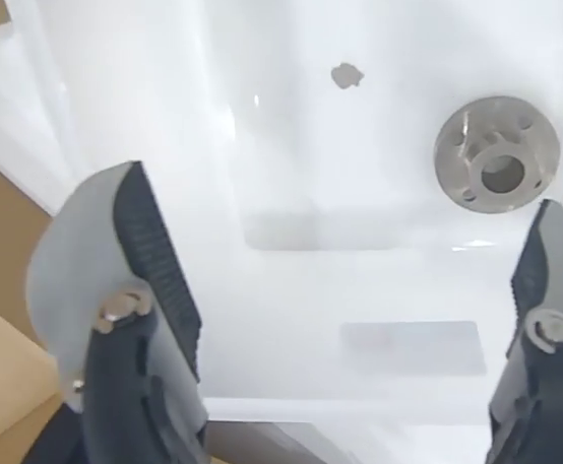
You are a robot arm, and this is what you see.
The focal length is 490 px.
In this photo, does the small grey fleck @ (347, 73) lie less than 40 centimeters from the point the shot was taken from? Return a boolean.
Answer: true
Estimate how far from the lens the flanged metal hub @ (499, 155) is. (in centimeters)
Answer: The camera is 20.1 centimeters from the flanged metal hub @ (499, 155).
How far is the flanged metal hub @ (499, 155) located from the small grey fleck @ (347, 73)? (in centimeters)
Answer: ~7.5 centimeters
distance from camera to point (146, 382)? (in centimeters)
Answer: Somewhere near 8.7 centimeters.
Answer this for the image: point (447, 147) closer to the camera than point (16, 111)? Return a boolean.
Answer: true
